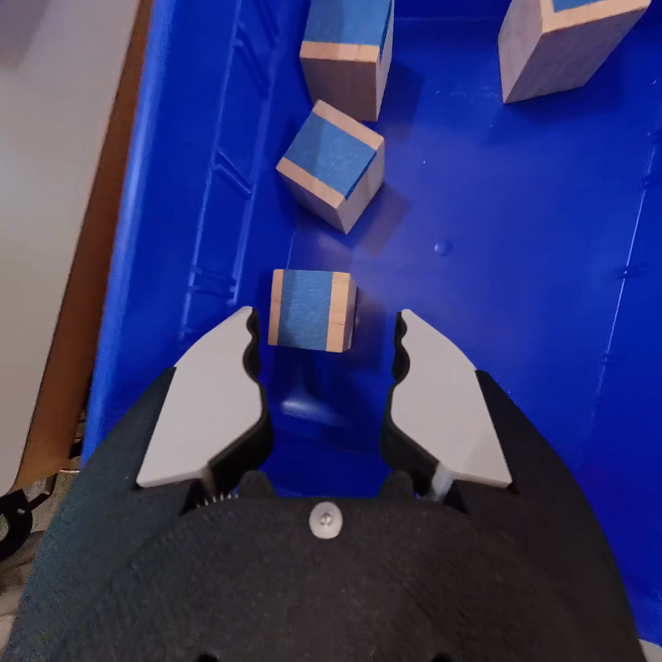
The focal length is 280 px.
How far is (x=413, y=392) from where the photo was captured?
8.2 cm

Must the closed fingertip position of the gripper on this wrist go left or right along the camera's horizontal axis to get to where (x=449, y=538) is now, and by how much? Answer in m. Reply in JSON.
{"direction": "right", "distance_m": 0.022}

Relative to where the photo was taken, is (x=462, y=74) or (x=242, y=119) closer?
(x=242, y=119)

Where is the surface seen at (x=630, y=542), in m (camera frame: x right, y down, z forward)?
(0.130, 0.092, 0.121)

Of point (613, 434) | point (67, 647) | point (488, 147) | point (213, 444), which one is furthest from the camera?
point (488, 147)

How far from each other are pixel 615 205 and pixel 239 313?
0.20 meters

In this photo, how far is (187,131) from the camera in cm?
9.2

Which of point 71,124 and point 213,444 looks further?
point 71,124

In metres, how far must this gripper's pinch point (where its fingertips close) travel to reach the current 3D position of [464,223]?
0.10

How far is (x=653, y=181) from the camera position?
0.457 ft

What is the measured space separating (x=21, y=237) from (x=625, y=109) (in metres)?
0.36

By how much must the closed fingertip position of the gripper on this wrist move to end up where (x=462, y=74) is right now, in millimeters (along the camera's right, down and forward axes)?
(77, -137, 14)

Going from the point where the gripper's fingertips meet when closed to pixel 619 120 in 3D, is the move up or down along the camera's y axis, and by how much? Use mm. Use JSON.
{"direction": "up", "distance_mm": 101}

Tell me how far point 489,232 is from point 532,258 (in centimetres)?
2.7

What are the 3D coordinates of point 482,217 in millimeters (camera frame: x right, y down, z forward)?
(86, -64, 157)

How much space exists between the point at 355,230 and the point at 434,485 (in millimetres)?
143

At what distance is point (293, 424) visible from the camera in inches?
6.98

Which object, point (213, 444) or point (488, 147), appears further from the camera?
point (488, 147)

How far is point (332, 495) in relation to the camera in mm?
134

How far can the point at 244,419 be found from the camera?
73 mm

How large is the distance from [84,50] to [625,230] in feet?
1.09

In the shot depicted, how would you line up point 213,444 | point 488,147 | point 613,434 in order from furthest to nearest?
point 488,147 → point 613,434 → point 213,444

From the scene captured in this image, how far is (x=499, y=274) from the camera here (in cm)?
15.6

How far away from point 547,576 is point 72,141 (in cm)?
28.5

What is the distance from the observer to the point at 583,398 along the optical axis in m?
0.15

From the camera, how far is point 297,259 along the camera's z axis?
17.6 cm

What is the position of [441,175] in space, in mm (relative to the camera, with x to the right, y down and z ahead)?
(64, -90, 161)
